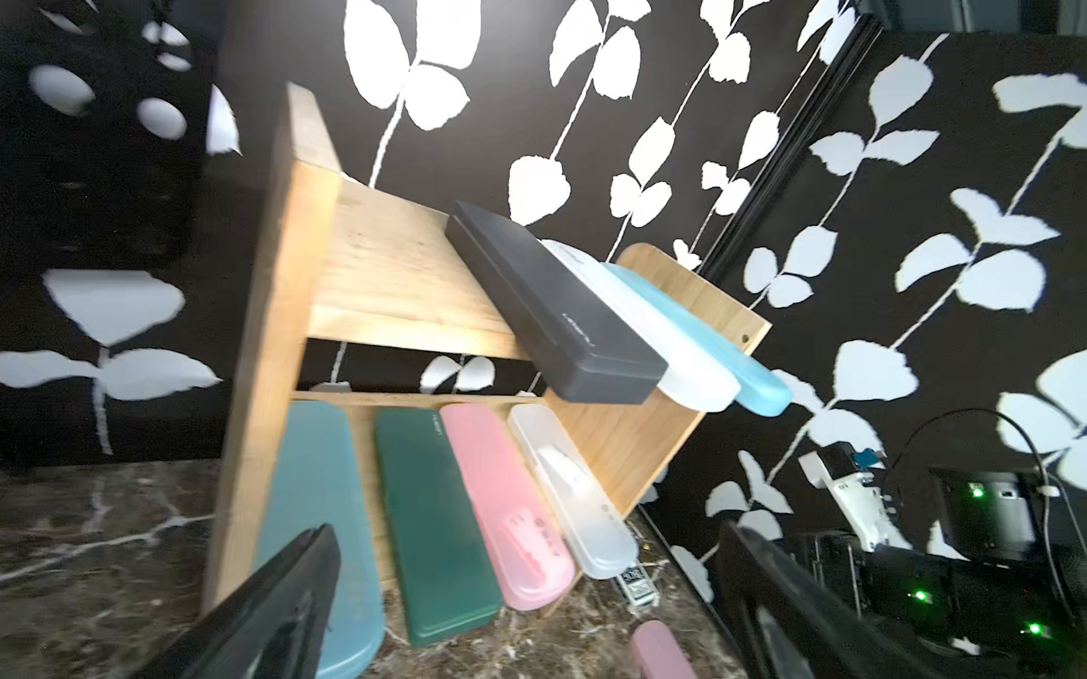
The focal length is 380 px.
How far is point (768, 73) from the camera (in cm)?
64.6
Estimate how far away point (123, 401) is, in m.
0.461
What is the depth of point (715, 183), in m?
0.725
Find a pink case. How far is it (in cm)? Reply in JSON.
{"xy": [526, 548], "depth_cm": 34.3}
